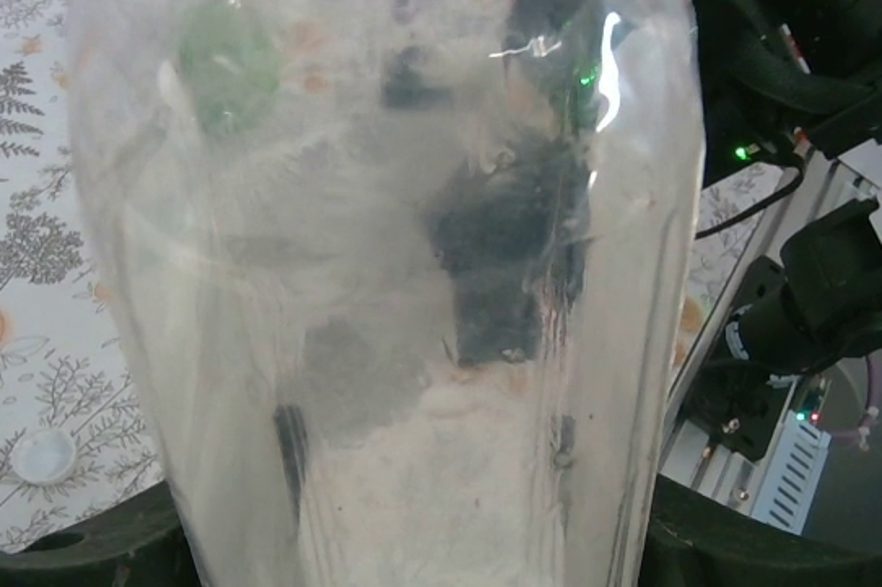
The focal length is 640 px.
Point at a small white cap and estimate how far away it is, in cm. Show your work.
Pixel: (44, 454)
Edge pixels: (43, 430), (43, 485)
Apparent size = 485 − 430 = 55 px
True size ≈ 3.1 cm
Distance from the camera = focal length × true size / apparent size = 640 × 3.1 / 55 = 36.1 cm
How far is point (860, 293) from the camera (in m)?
0.400
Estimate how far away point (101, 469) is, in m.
0.359
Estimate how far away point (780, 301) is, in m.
0.469
